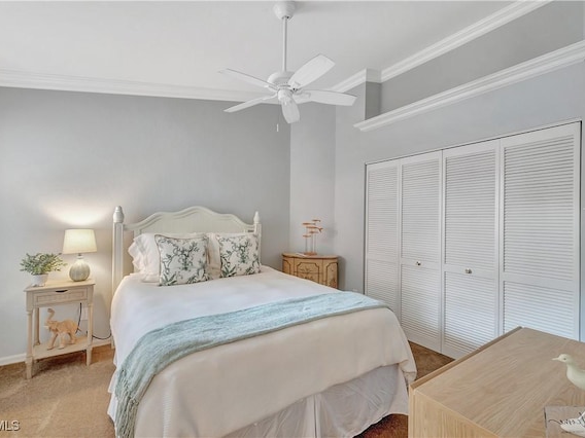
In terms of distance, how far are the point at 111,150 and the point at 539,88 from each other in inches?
145

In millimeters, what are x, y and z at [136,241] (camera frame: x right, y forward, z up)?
(-1539, 2934, -219)

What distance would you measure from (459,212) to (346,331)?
1621mm

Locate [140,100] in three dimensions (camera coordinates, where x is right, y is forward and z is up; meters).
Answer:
(-1.64, 3.21, 1.28)

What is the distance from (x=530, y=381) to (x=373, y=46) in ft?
8.78

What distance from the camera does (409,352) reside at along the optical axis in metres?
1.99

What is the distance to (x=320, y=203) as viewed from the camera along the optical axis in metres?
3.87

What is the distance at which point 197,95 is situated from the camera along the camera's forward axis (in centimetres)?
342

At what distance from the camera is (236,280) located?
2746mm

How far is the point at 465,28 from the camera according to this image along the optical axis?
2544mm

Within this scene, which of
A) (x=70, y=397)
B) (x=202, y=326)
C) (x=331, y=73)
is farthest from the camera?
(x=331, y=73)

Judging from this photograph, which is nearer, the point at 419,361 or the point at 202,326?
the point at 202,326

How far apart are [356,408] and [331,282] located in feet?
5.95

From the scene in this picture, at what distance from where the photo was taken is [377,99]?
3433mm

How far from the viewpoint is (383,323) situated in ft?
6.29

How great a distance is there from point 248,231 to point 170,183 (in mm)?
1041

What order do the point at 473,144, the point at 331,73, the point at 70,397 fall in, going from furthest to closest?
the point at 331,73 → the point at 473,144 → the point at 70,397

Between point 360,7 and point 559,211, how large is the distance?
1.93 meters

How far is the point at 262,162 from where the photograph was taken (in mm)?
3785

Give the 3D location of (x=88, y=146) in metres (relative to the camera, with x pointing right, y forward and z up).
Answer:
(-2.06, 2.98, 0.73)

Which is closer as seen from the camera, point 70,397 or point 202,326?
point 202,326

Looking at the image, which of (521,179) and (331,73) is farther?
(331,73)

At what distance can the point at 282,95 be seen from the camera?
1.97 metres
